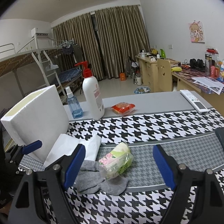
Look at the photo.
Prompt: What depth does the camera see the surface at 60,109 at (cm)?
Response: Somewhere near 31.2 cm.

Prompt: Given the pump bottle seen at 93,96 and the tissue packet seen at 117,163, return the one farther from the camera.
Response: The pump bottle, it's more distant.

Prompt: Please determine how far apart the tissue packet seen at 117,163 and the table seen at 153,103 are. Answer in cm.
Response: They're about 29.8 cm apart.

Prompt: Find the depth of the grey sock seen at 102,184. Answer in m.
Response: Looks like 0.163 m.

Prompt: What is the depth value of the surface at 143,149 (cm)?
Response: I'd say 23.0 cm.

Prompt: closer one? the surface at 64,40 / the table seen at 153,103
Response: The table seen at 153,103, I think.

